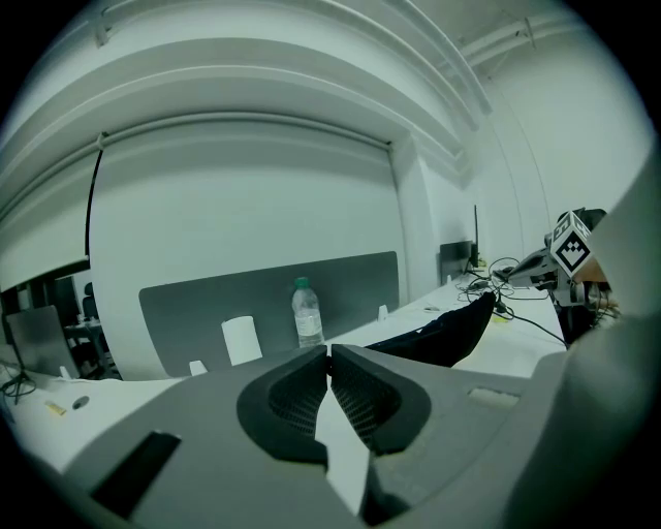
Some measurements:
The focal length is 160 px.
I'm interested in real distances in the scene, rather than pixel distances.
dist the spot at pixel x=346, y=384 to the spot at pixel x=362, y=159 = 107.7 cm
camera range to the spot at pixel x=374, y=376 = 6.3 cm
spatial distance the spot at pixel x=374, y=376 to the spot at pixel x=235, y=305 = 36.3 cm
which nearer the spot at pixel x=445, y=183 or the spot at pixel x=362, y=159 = the spot at pixel x=362, y=159
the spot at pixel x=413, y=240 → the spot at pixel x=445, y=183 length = 66.8 cm
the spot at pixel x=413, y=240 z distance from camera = 96.9 cm
